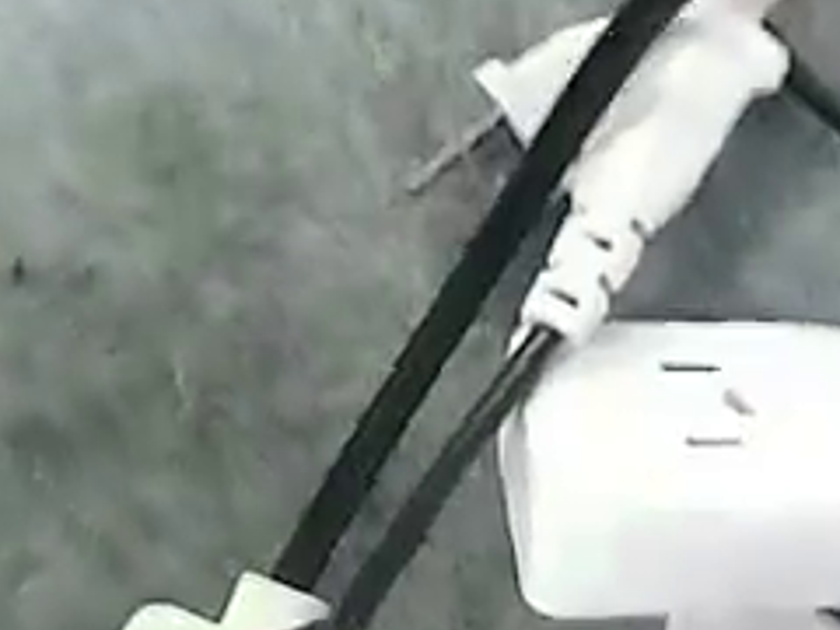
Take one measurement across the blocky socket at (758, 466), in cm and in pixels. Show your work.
Physical size ≈ 3.3 cm
Endpoints: (752, 324), (765, 607)
Apparent size = √((765 − 752)² + (607 − 324)²) = 283 px
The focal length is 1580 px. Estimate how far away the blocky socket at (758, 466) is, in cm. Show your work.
Distance = focal length × physical size ÷ apparent size = 1580 × 3.3 ÷ 283 = 18.4 cm
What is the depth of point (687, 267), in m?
0.211
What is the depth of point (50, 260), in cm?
21.9
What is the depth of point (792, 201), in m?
0.212
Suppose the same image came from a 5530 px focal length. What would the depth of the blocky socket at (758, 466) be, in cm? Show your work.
Distance = focal length × physical size ÷ apparent size = 5530 × 3.3 ÷ 283 = 64.5 cm
